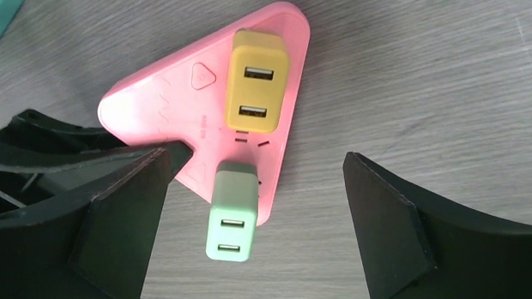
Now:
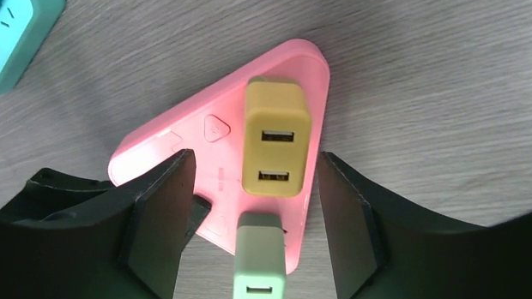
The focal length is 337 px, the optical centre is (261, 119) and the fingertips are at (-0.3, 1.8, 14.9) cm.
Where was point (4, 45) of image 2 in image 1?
out of view
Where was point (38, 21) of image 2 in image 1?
out of view
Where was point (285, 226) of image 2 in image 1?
[260, 177]
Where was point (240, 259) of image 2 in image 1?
[217, 196]
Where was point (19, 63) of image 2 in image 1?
out of view
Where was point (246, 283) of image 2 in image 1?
[221, 216]
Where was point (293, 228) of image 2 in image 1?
[267, 179]
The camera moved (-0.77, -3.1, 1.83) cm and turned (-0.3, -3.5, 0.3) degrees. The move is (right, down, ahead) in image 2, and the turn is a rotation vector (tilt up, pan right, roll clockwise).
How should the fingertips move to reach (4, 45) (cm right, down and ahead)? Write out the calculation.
Match in image 1: out of view, so can't triangulate
Depth by eye ≈ 25.8 cm
Right of the camera ≈ -19.9 cm
Down from the camera ≈ -5.7 cm
From the fingertips = (right, down, depth) - fingertips = (-19.9, -5.7, 25.8) - (-0.3, 1.8, 14.9) = (-19.6, -7.5, 10.9) cm
Between the fingers? no
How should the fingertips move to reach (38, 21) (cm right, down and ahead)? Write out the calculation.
Match in image 1: out of view, so can't triangulate
Depth by eye ≈ 24.6 cm
Right of the camera ≈ -16.5 cm
Down from the camera ≈ -7.2 cm
From the fingertips = (right, down, depth) - fingertips = (-16.5, -7.2, 24.6) - (-0.3, 1.8, 14.9) = (-16.2, -9.0, 9.7) cm
Between the fingers? no
